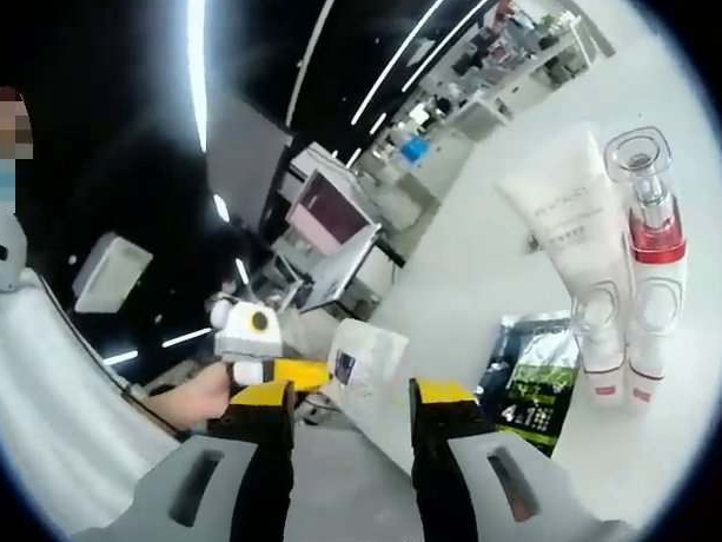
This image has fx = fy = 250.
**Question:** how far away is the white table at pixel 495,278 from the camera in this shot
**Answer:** Its depth is about 14 inches.

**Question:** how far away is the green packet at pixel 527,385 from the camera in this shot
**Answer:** Its depth is about 7 inches.

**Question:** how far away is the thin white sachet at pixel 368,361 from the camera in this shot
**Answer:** Its depth is about 6 inches.

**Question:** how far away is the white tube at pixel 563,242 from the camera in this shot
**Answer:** Its depth is about 4 inches.

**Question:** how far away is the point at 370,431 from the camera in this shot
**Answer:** Its depth is about 12 inches.

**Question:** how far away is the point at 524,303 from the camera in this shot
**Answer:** Its depth is about 10 inches.

